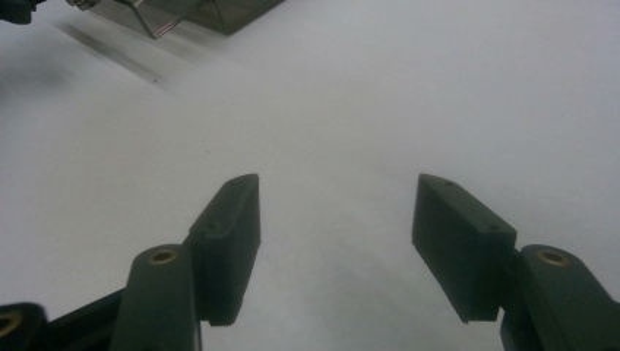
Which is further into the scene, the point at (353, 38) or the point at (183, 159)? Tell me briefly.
The point at (353, 38) is deeper.
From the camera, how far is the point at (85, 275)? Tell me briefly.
0.175 m from the camera.
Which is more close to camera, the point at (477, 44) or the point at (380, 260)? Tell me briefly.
Should be the point at (380, 260).
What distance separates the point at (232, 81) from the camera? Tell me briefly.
I'd estimate 0.267 m.
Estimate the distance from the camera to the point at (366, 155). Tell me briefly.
0.201 m or so.
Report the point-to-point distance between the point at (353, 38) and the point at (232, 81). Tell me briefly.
Approximately 0.114 m.
